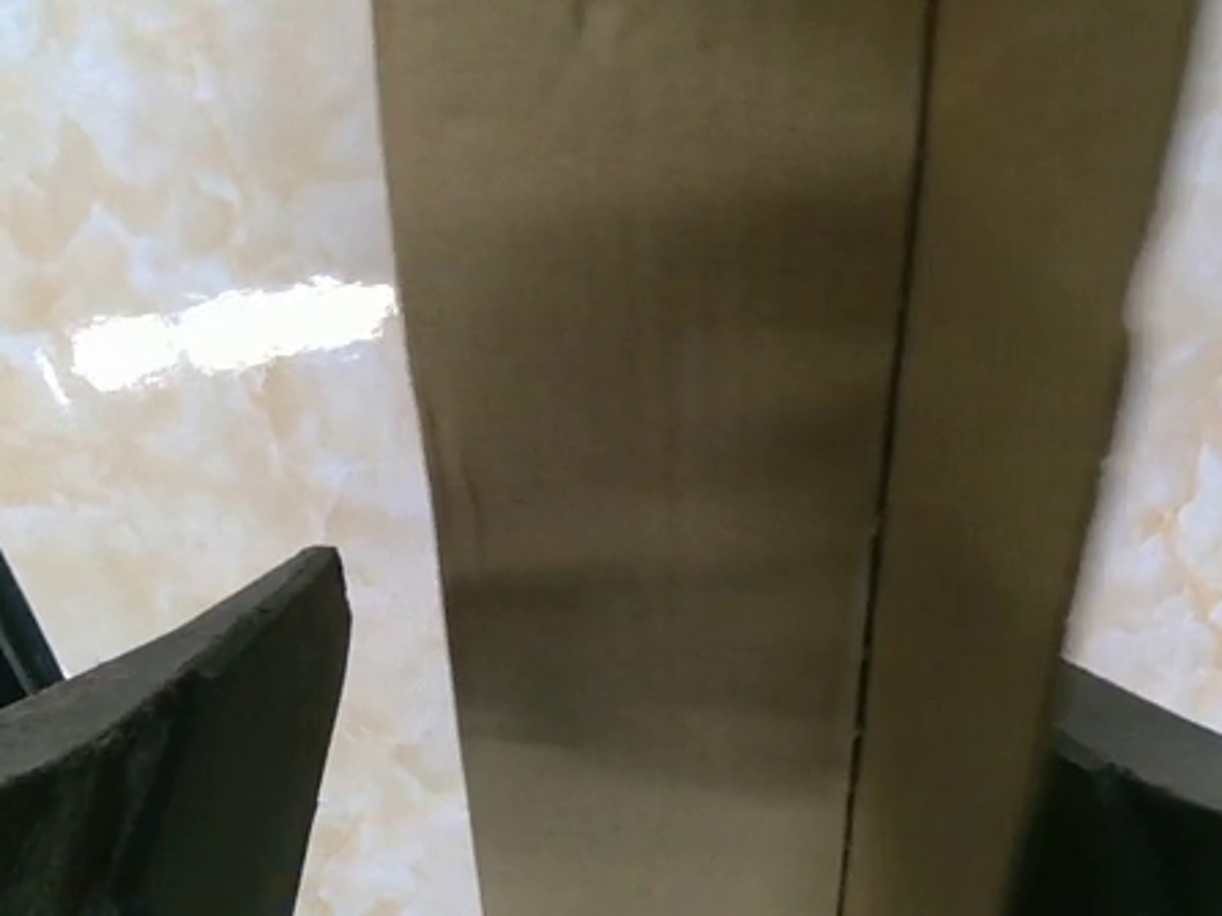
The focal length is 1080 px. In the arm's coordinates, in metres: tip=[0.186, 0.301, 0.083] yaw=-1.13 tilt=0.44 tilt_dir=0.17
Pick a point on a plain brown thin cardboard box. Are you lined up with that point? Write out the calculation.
Plain brown thin cardboard box: at (777, 149)
Going straight down, the gripper lands at: (556, 370)
Error right in the image ~ 0.015 m
Error up in the image ~ 0.063 m
Image right, in the arm's axes = (cos(yaw), sin(yaw)) = (cos(-1.13), sin(-1.13)) = (0.427, -0.904)
Image up, in the arm's axes = (-sin(yaw), cos(yaw)) = (0.904, 0.427)
Move = error right * image right + error up * image up = 0.015 * (0.427, -0.904) + 0.063 * (0.904, 0.427) = (0.063, 0.013) m
Target = tip + move = (0.186, 0.301) + (0.063, 0.013) = (0.249, 0.314) m
Distance to move = sqrt(0.063**2 + 0.013**2) = 0.064 m
Lined up (within 0.02 m)? 0.064 >= 0.02, so no
